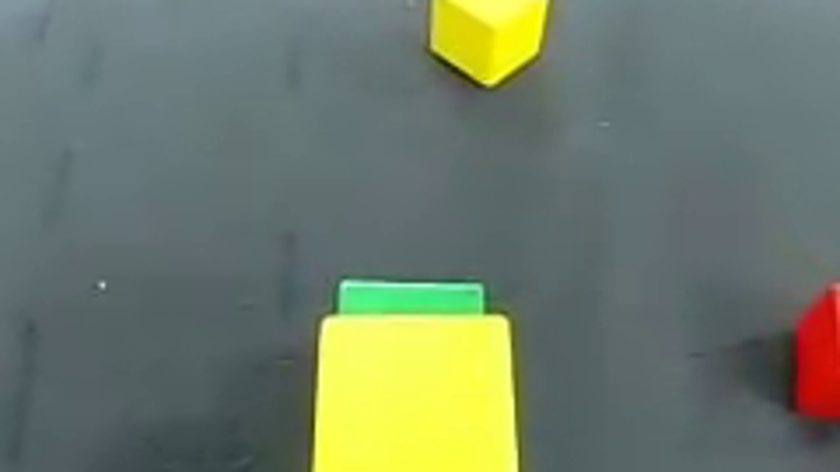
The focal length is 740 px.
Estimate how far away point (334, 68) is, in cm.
26.9
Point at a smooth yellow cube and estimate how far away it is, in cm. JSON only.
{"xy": [411, 389], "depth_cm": 10.8}
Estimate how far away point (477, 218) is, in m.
0.237
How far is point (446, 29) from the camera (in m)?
0.257
